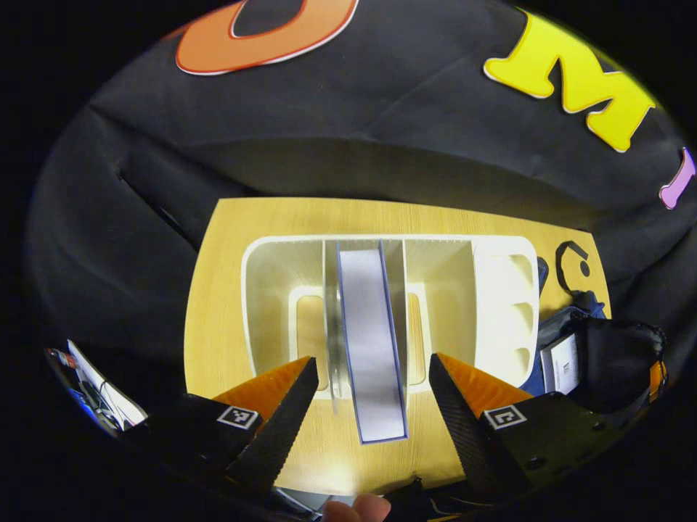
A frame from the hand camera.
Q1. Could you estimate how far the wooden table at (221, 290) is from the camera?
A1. 35.9 cm

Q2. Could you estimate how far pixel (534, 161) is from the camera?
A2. 27.0 cm

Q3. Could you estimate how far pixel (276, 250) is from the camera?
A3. 23.8 cm

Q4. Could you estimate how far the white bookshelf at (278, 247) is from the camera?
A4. 23.1 cm

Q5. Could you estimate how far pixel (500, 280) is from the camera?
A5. 22.4 cm

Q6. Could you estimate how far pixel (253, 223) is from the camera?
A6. 40.4 cm

